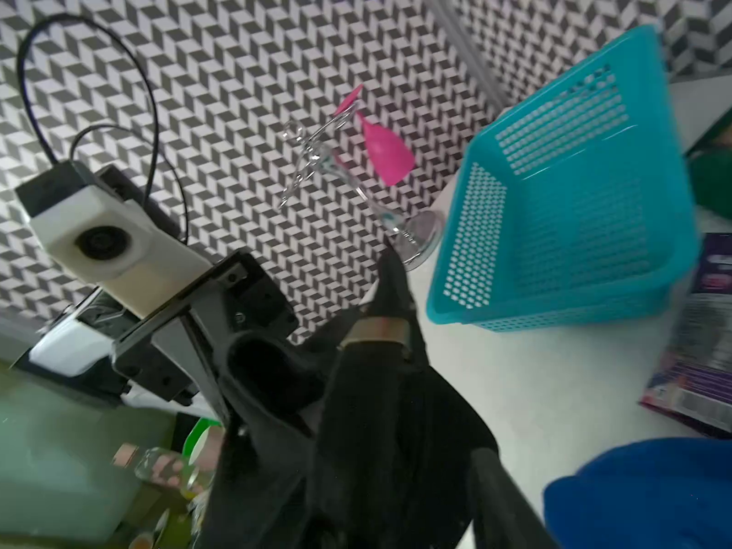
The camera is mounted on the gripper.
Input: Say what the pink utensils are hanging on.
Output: a shiny metal stand
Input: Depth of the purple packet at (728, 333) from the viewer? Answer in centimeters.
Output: 22.8 cm
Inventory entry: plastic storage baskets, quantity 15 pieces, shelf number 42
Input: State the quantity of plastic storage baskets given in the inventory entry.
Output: 15 pieces
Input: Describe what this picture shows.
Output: A black gripper reaches over a white counter holding a teal plastic basket, a purple packet, something blue and a metal stand with pink utensils, in front of a wall with a black, white and grey geometric pattern.
